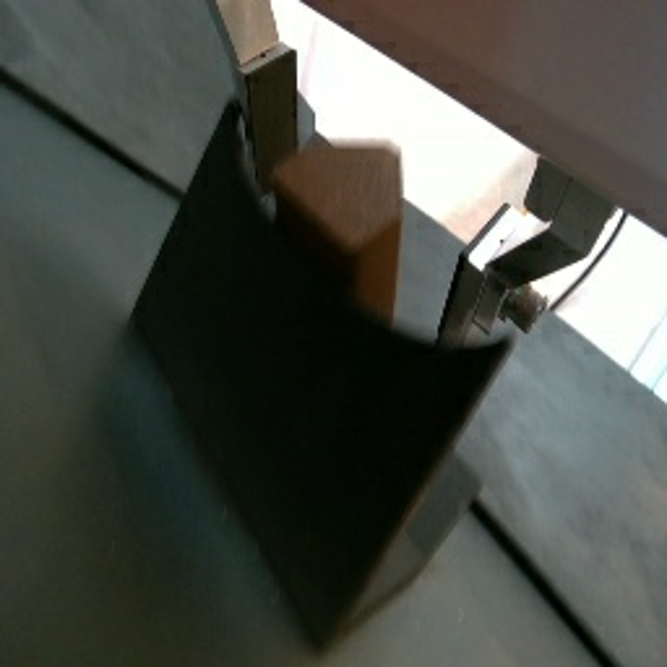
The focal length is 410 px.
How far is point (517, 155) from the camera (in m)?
0.551
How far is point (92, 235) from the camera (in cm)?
19.3
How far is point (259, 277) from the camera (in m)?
0.130
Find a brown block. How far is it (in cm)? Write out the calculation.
Pixel: (345, 204)
Edge pixels: (287, 233), (399, 233)
Size in pixels = 399 - 287 = 112 px
True size ~ 3.4 cm
Depth = focal length * true size / size in pixels = 410 * 3.4 / 112 = 12.4 cm
